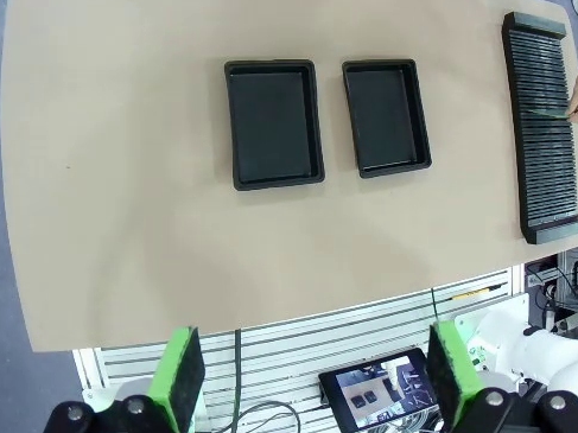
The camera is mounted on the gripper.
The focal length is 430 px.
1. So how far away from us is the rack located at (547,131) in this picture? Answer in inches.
30.8 inches or so.
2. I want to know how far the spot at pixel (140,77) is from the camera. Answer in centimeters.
It's 58.7 centimeters away.
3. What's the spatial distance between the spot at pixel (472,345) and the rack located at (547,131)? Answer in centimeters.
About 52.4 centimeters, straight-line.
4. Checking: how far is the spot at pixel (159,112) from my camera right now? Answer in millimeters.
600 millimeters from the camera.
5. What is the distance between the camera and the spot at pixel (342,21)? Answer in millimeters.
It's 664 millimeters away.
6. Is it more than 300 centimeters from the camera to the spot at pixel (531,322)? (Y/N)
N
